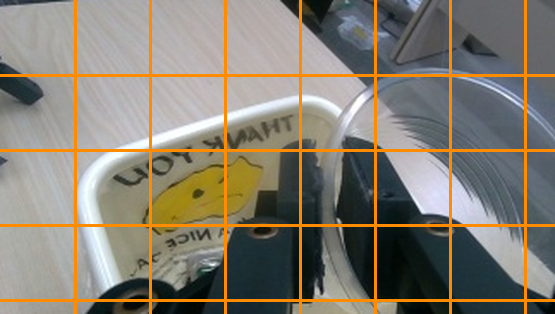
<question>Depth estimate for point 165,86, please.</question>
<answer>41.4 cm</answer>
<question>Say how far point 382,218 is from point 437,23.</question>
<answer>182.3 cm</answer>
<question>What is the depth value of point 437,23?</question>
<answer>163.8 cm</answer>
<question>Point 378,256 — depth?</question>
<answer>7.8 cm</answer>
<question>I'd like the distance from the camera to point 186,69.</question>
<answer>43.8 cm</answer>
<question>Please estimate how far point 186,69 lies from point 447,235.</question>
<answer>41.3 cm</answer>
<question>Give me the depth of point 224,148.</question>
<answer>22.9 cm</answer>
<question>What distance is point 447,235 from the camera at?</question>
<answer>6.7 cm</answer>
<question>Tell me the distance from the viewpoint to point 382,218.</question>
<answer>7.5 cm</answer>
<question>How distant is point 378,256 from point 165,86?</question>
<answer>37.9 cm</answer>
